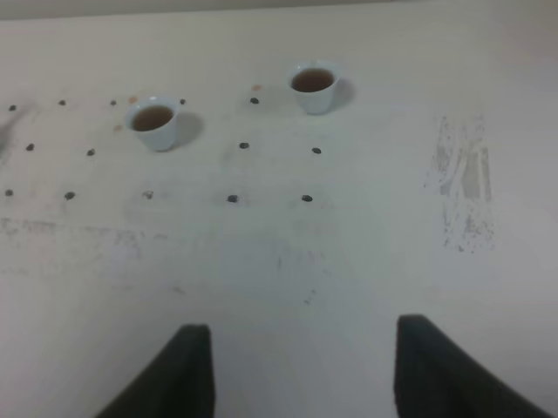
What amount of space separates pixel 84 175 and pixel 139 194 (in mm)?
76

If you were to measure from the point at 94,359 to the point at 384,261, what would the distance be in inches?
9.55

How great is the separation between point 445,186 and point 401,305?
0.129 metres

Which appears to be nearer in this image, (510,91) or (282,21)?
(510,91)

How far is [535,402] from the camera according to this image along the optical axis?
0.344 meters

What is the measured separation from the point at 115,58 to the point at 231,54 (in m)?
0.157

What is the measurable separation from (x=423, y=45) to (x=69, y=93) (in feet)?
1.416

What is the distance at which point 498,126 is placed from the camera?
511 mm

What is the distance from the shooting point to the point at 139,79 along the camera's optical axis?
0.656 metres

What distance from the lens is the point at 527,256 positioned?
415 millimetres

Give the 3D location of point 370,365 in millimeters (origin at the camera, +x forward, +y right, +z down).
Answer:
(377, 67, 109)

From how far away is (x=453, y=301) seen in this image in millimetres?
399

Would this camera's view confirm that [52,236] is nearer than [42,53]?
Yes

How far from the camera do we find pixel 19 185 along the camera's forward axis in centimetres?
55.7

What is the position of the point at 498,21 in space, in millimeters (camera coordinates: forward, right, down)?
(625, 260, -225)

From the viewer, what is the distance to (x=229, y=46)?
676 millimetres

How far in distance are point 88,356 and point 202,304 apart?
0.096 metres

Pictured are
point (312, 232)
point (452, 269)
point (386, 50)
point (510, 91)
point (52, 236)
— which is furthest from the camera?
point (386, 50)

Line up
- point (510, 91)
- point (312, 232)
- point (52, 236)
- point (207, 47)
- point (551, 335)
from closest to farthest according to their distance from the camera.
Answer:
point (551, 335)
point (312, 232)
point (52, 236)
point (510, 91)
point (207, 47)

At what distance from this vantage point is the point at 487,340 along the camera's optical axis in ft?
1.234

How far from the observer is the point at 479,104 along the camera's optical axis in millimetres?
536

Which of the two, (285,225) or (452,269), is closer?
(452,269)

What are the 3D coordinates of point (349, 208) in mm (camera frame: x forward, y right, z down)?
(473, 65, -4)
